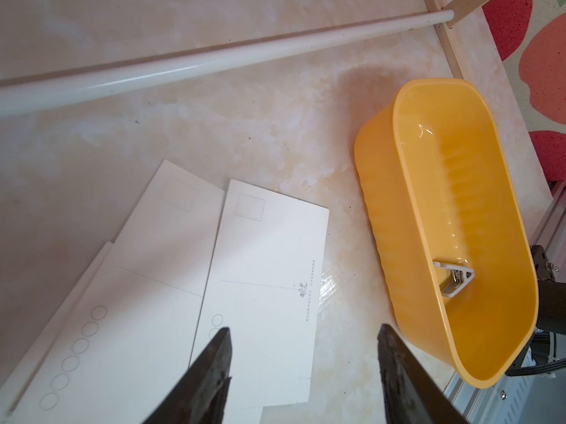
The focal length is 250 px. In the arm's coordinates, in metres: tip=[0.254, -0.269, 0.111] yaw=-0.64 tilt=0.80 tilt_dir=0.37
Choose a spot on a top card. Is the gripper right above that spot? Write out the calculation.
Top card: pixel (262, 255)
Spot straight below the gripper: (236, 295)
Error right in the picture ≈ 0.019 m
Error up in the picture ≈ 0.026 m
Picture right, in the arm's axes = (cos(yaw), sin(yaw)) = (cos(-0.64), sin(-0.64)) = (0.802, -0.597)
Picture up, in the arm's axes = (-sin(yaw), cos(yaw)) = (0.597, 0.802)
Move = error right × picture right + error up × picture up = 0.019 × (0.802, -0.597) + 0.026 × (0.597, 0.802) = (0.031, 0.010) m
Goal = tip + move = (0.254, -0.269) + (0.031, 0.010) = (0.285, -0.259) m
Length of the move = √(0.031² + 0.010²) = 0.033 m
Lined up (within 0.02 m)? 0.033 ≥ 0.02, so no
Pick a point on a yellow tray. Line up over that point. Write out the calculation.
Yellow tray: pixel (452, 170)
Spot straight below the gripper: (236, 295)
Error right in the picture ≈ 0.255 m
Error up in the picture ≈ 0.116 m
Picture right, in the arm's axes = (cos(yaw), sin(yaw)) = (cos(-0.64), sin(-0.64)) = (0.802, -0.597)
Picture up, in the arm's axes = (-sin(yaw), cos(yaw)) = (0.597, 0.802)
Move = error right × picture right + error up × picture up = 0.255 × (0.802, -0.597) + 0.116 × (0.597, 0.802) = (0.274, -0.059) m
Goal = tip + move = (0.254, -0.269) + (0.274, -0.059) = (0.528, -0.328) m
Length of the move = √(0.274² + (-0.059)²) = 0.280 m
Lined up to begin with (within 0.02 m)? 0.280 ≥ 0.02, so no
